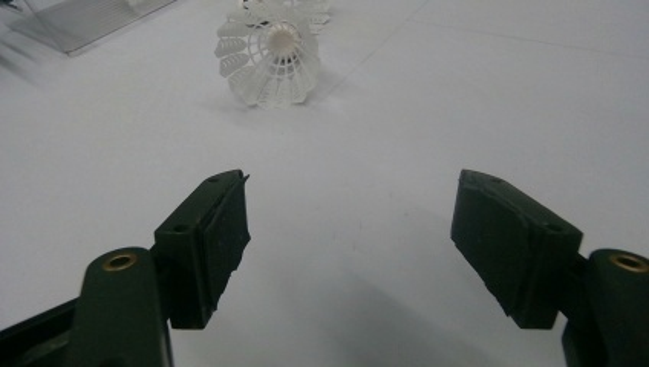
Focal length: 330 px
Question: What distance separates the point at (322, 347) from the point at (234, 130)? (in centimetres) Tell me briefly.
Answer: ~13.8 cm

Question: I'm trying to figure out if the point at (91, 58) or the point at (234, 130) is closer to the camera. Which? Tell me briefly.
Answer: The point at (234, 130) is the nearer one.

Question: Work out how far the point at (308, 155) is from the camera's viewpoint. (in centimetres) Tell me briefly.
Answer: 18.3 cm, roughly.

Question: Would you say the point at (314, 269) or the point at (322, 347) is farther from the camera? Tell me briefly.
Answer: The point at (314, 269) is deeper.

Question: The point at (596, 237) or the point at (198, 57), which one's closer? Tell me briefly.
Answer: the point at (596, 237)

